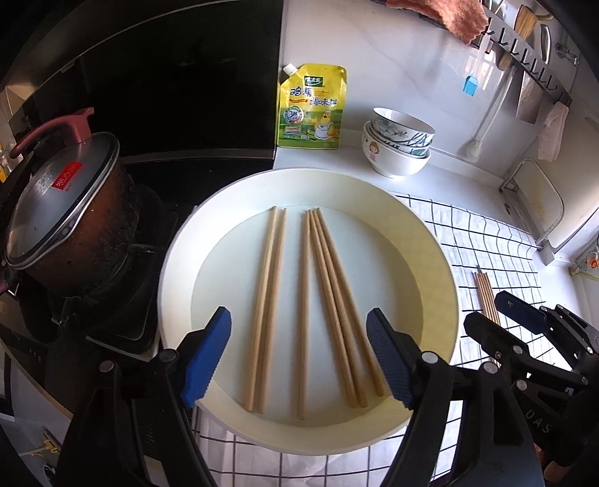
Operator: Estimate how far from the lens the point at column 249, row 75 is. Measure in cm. Just the number.
Robot: 26.8
Operator: Check whether the distance from the camera to the point at column 221, row 198 is below 10 cm. Write 1 for yes and 0 for no.
Robot: 0
Operator: Which is further into the scene, the point at column 239, row 371 or the point at column 127, row 127?
Robot: point at column 127, row 127
Operator: Give me the range from the camera to the point at column 171, row 209. Measure in cm. Just the number.
Robot: 30.2
Operator: How far does the point at column 370, row 259 lie from the point of view of this shot? Measure in cm. Just the number.
Robot: 26.7
Operator: How far is the point at column 264, row 93 from where the picture was taken? Measure in cm. Just the number.
Robot: 29.6
Operator: Any idea how far the point at column 370, row 259 is from the point at column 171, row 209? Measure in cm. Just the number.
Robot: 28.9
